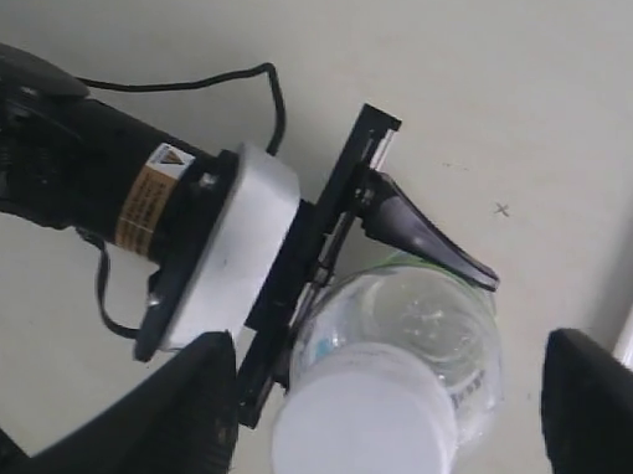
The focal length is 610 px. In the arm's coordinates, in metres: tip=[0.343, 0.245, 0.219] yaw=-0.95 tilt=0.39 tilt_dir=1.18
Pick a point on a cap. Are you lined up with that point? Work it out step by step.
Cap: pixel (364, 436)
Spot straight below the gripper: (405, 356)
Offset right in the picture ≈ -0.006 m
Offset up in the picture ≈ -0.014 m
Picture right, in the arm's axes = (cos(yaw), sin(yaw)) = (cos(-0.95), sin(-0.95)) = (0.582, -0.813)
Picture up, in the arm's axes = (-sin(yaw), cos(yaw)) = (0.813, 0.582)
Move = offset right × picture right + offset up × picture up = -0.006 × (0.582, -0.813) + (-0.014) × (0.813, 0.582) = (-0.015, -0.003) m
Target = tip + move = (0.343, 0.245) + (-0.015, -0.003) = (0.328, 0.242) m
Length of the move = √((-0.015)² + (-0.003)²) = 0.015 m
Lined up (within 0.02 m)? 0.015 < 0.02, so yes
